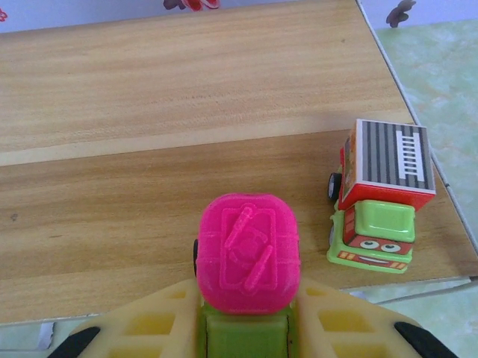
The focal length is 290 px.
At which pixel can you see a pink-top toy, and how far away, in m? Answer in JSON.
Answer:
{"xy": [249, 253], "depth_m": 0.068}

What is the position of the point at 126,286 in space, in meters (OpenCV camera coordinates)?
(-0.048, 0.045, 0.121)

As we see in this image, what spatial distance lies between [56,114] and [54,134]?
1.5cm

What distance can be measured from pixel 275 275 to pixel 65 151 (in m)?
0.141

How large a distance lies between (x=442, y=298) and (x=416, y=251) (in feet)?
0.621

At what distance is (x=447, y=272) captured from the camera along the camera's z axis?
116 mm

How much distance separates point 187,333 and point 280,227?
32 mm

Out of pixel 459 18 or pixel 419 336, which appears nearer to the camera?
pixel 419 336

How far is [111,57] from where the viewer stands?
19.0 cm

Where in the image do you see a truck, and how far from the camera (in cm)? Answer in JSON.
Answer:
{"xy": [381, 193], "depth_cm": 9.9}

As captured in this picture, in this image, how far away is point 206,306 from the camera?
0.238ft

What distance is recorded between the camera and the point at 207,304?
7.3cm

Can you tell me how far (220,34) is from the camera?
7.67 inches

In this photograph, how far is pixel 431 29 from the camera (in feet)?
1.392

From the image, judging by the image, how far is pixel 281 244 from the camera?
2.75 inches

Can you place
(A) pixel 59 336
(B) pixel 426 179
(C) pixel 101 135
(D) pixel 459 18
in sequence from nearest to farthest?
(B) pixel 426 179, (C) pixel 101 135, (A) pixel 59 336, (D) pixel 459 18

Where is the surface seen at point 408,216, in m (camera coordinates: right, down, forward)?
(0.057, 0.012, 0.099)

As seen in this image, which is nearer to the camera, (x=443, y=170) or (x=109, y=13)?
(x=443, y=170)

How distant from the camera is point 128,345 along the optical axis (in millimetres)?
58
